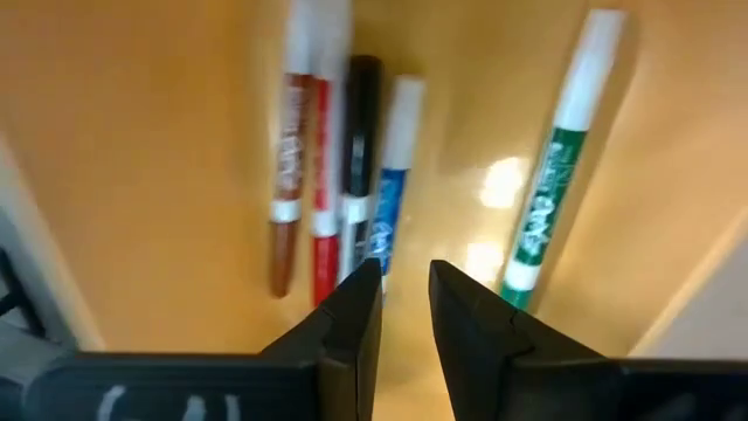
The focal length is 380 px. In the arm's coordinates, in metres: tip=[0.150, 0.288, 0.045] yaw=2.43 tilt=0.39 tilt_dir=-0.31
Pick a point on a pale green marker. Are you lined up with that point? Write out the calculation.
Pale green marker: at (596, 48)
Spot straight below the gripper: (441, 216)
Offset right in the picture ≈ 0.038 m
Offset up in the picture ≈ 0.060 m
Picture right, in the arm's axes = (cos(yaw), sin(yaw)) = (cos(2.43), sin(2.43)) = (-0.757, 0.653)
Picture up, in the arm's axes = (-sin(yaw), cos(yaw)) = (-0.653, -0.757)
Move = offset right × picture right + offset up × picture up = 0.038 × (-0.757, 0.653) + 0.060 × (-0.653, -0.757) = (-0.068, -0.021) m
New position = tip + move = (0.150, 0.288) + (-0.068, -0.021) = (0.082, 0.267) m
Length of the move = √((-0.068)² + (-0.021)²) = 0.071 m
Lined up (within 0.02 m)? 0.071 ≥ 0.02, so no
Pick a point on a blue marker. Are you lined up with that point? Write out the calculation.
Blue marker: at (403, 116)
Spot straight below the gripper: (441, 216)
Offset right in the picture ≈ -0.013 m
Offset up in the picture ≈ 0.039 m
Picture right, in the arm's axes = (cos(yaw), sin(yaw)) = (cos(2.43), sin(2.43)) = (-0.757, 0.653)
Picture up, in the arm's axes = (-sin(yaw), cos(yaw)) = (-0.653, -0.757)
Move = offset right × picture right + offset up × picture up = -0.013 × (-0.757, 0.653) + 0.039 × (-0.653, -0.757) = (-0.016, -0.038) m
New position = tip + move = (0.150, 0.288) + (-0.016, -0.038) = (0.134, 0.250) m
Length of the move = √((-0.016)² + (-0.038)²) = 0.041 m
Lined up (within 0.02 m)? 0.041 ≥ 0.02, so no
